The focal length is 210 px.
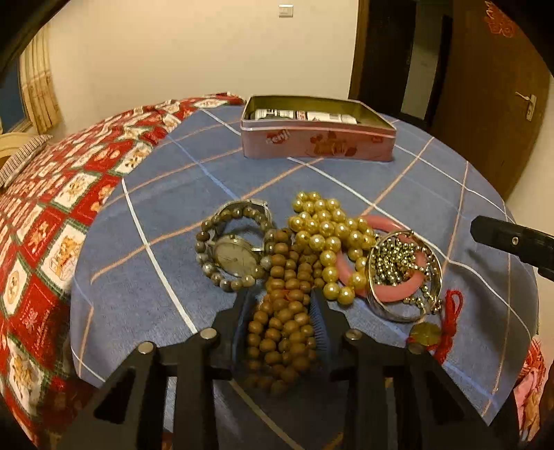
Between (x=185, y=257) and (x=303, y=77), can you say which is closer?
(x=185, y=257)

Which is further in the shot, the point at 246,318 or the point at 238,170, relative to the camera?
the point at 238,170

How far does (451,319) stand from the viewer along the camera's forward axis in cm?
9.5

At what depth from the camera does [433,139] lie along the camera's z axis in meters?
0.324

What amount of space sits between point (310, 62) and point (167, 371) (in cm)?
152.1

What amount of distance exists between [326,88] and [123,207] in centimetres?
143.9

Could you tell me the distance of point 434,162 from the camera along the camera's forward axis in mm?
263

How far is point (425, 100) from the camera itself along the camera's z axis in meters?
2.086

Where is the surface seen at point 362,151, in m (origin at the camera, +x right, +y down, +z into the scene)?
(0.104, -0.109, 0.238)

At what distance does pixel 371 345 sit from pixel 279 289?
2.22 inches

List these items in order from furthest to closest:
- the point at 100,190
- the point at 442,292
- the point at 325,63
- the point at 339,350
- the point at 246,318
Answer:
the point at 325,63 → the point at 100,190 → the point at 442,292 → the point at 246,318 → the point at 339,350

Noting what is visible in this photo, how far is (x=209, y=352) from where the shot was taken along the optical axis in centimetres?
6.8

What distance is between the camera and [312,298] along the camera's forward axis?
0.107 metres

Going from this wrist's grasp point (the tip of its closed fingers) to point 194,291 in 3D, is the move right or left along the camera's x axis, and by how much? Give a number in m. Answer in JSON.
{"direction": "left", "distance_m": 0.053}

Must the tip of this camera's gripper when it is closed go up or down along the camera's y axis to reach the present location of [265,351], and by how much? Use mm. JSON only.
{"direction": "down", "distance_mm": 18}

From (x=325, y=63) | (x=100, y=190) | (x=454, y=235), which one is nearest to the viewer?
(x=454, y=235)

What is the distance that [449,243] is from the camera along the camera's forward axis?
0.157 m

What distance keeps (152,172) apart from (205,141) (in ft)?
0.302

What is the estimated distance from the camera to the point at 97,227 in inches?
5.96

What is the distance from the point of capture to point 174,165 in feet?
0.732

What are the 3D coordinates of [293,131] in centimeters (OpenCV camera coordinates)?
(1.7, -12.1, 21.9)

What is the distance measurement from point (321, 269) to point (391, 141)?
208 mm

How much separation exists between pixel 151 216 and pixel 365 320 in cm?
18.6

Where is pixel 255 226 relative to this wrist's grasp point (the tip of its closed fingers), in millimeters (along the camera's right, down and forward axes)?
(-19, -44, 37)

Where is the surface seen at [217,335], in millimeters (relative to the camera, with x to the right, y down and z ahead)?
(-24, 38, 75)

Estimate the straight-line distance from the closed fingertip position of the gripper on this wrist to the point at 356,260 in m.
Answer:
0.057

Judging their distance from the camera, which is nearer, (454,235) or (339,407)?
(339,407)
